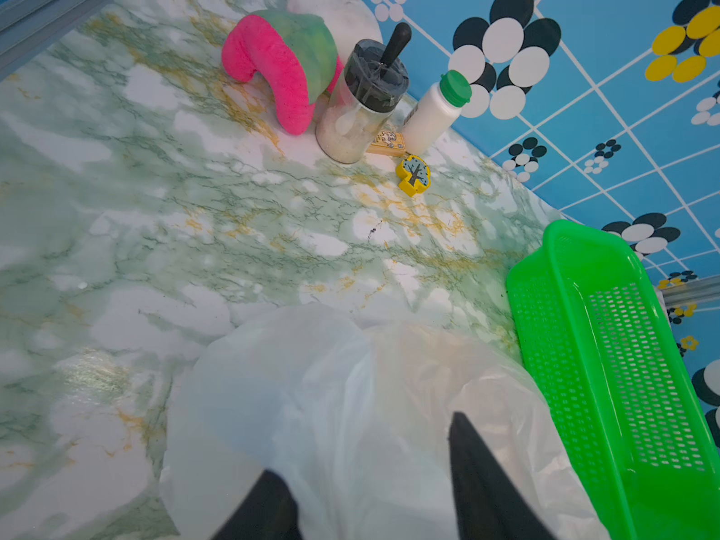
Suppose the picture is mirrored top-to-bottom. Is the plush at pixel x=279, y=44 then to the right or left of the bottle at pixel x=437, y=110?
Left.

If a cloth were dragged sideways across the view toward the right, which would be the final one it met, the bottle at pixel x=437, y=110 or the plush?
The bottle.

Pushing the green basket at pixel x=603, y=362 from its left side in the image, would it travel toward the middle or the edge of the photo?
The edge.

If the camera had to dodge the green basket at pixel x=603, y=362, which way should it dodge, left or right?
Left.

